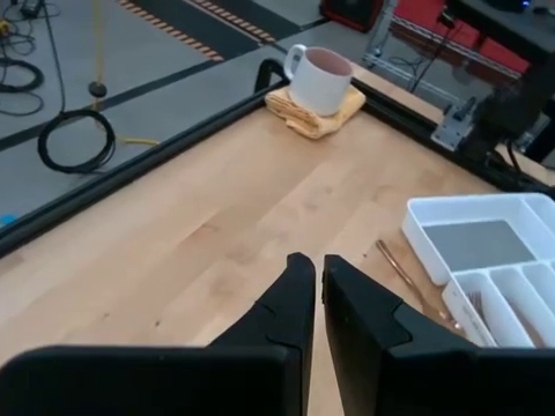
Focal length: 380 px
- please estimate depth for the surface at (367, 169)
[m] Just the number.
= 0.640
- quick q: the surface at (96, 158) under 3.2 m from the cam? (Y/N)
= Y
